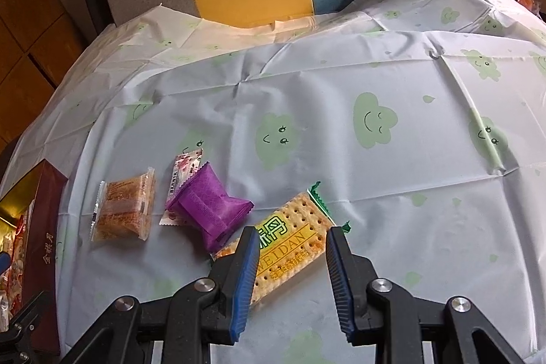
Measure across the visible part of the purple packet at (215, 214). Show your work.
Actual size ≈ 6.1 cm
Endpoints: (182, 184), (235, 232)
Apparent size = sqrt((235 - 182)^2 + (232 - 184)^2) = 72 px
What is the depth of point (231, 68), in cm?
34.2
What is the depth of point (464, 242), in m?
0.175
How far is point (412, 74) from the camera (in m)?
0.278
